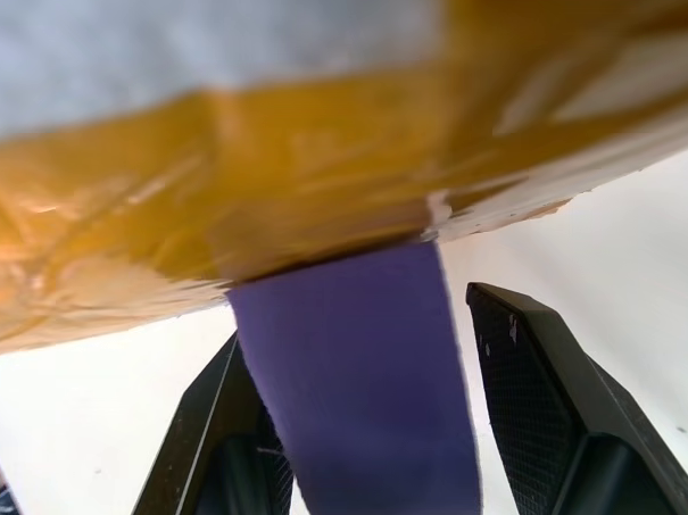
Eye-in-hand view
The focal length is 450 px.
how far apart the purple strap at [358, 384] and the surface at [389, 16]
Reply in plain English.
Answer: Close to 4.7 centimeters.
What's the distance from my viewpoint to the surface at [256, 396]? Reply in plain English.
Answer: 6.8 centimeters or so.
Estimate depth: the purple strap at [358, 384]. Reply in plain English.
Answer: I'd say 6.3 centimeters.
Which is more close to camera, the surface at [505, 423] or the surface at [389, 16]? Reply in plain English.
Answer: Closer: the surface at [389, 16]
